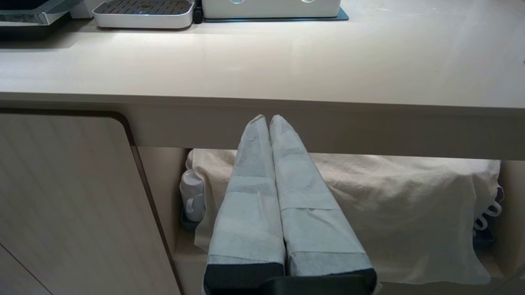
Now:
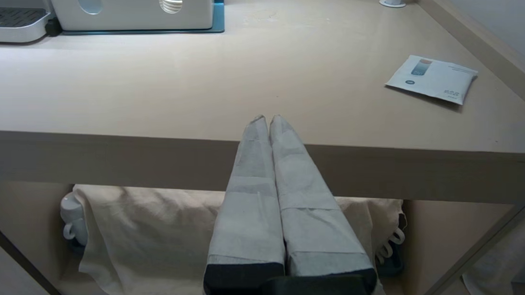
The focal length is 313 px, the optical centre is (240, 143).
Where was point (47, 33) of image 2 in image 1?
[193, 20]
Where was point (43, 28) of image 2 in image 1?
[192, 16]
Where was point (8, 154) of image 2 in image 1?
[211, 121]
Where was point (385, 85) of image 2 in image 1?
[524, 62]
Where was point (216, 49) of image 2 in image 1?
[353, 34]
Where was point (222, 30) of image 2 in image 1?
[346, 18]
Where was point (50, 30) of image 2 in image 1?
[197, 18]
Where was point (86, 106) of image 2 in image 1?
[276, 79]
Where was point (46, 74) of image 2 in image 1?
[218, 54]
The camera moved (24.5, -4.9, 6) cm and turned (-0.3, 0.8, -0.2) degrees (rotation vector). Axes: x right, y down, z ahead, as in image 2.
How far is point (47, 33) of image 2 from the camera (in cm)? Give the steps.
In image 1: (193, 20)
Lens distortion: small
With the camera's turn undone = (193, 20) rotated by (0.3, -0.8, 0.2) degrees = (189, 18)
Parallax in x = 189 - 47 = 142 px
Pixels from centre = 189 - 240 = -51 px
Depth = (focal length * move right - pixels from centre * move ahead) / parallax = (313 * 24.5 - (-51) * 6) / 142 = (7668.5 - (-306)) / 142 = 7974.5 / 142 = 56.2 cm
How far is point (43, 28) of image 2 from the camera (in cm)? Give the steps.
In image 1: (192, 16)
Lens distortion: small
With the camera's turn undone = (192, 16) rotated by (0.3, -0.8, 0.2) degrees = (188, 14)
Parallax in x = 188 - 43 = 145 px
Pixels from centre = 188 - 240 = -52 px
Depth = (focal length * move right - pixels from centre * move ahead) / parallax = (313 * 24.5 - (-52) * 6) / 145 = (7668.5 - (-312)) / 145 = 7980.5 / 145 = 55.0 cm
